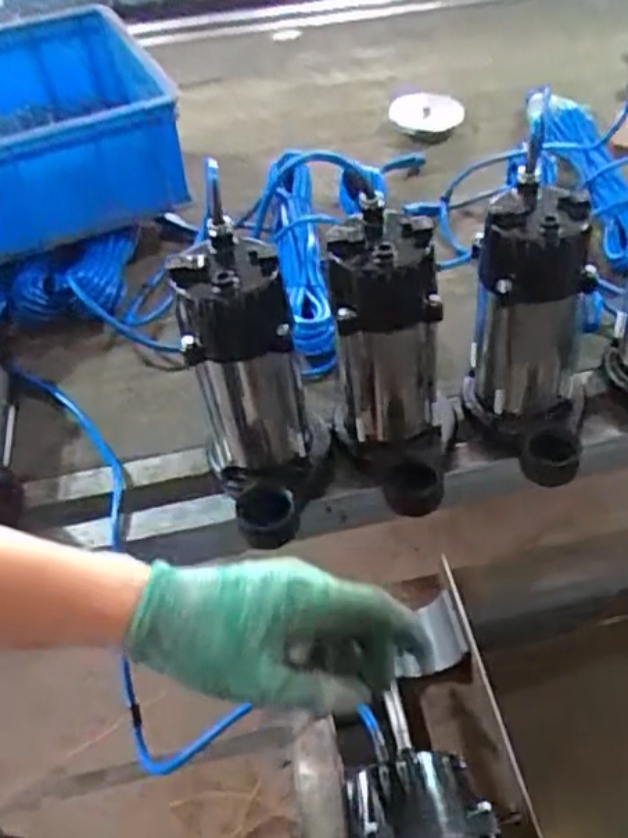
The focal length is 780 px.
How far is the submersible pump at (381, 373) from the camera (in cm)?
69.8
